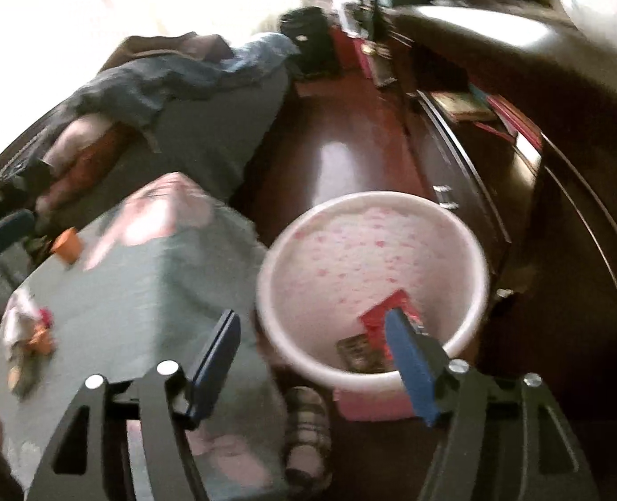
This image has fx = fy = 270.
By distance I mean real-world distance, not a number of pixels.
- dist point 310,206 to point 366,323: 28.3 in
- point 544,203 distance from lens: 7.1 in
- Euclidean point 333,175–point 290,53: 44.5 in
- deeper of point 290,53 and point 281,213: Point 290,53
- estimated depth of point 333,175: 45.4 in
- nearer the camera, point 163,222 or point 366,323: Point 163,222
